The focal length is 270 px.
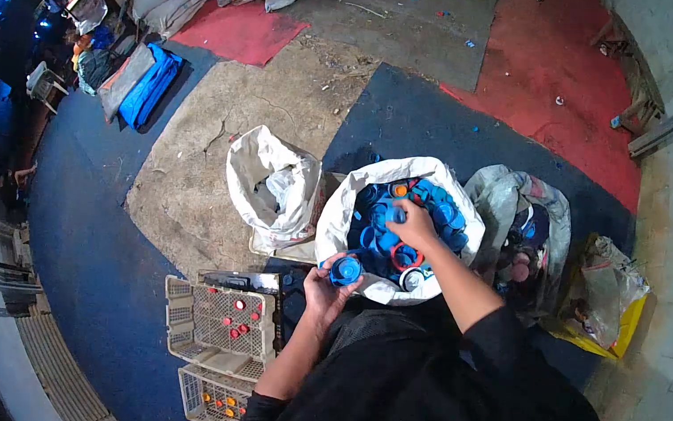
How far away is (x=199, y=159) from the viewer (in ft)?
5.52

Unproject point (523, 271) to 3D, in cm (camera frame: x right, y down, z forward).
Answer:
(59.5, 21.1, 70.9)

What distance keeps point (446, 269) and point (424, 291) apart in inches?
5.39

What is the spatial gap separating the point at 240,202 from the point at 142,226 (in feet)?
4.85

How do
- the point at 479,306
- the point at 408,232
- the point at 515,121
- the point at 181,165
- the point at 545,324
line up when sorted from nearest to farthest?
the point at 479,306, the point at 408,232, the point at 545,324, the point at 515,121, the point at 181,165

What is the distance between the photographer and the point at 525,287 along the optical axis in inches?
27.53

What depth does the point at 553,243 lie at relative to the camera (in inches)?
27.84

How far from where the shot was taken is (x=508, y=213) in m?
0.71

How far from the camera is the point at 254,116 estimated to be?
168.7 cm

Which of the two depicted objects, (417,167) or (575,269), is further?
(575,269)

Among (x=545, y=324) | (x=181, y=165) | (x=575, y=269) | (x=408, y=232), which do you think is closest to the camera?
(x=408, y=232)

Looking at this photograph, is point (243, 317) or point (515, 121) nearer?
point (243, 317)

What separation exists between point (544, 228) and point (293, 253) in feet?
3.38

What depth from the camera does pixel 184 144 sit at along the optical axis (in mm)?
1701

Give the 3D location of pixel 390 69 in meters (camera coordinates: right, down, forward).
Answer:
(0.347, -0.945, 1.634)

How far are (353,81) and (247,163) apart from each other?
1.09m

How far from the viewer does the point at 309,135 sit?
158.4cm

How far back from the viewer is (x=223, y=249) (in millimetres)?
1557

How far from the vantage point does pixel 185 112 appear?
171.5 cm

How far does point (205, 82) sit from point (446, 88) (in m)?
1.75

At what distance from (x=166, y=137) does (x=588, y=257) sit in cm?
260.6

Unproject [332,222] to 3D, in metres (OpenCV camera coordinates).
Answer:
(-0.010, 0.027, 0.623)

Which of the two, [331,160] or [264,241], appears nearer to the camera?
[264,241]
